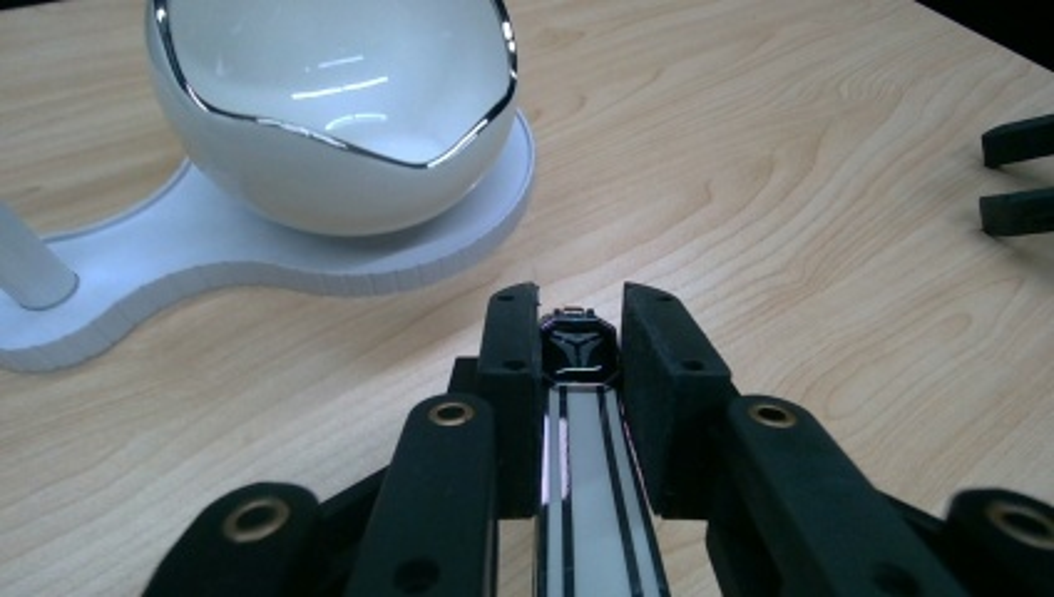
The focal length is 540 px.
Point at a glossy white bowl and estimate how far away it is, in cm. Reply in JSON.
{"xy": [339, 100], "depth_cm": 26.0}
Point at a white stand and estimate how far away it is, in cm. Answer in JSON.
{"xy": [187, 245], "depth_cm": 22.7}
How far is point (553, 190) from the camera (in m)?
0.285
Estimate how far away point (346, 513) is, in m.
0.065
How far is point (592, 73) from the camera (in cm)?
35.2
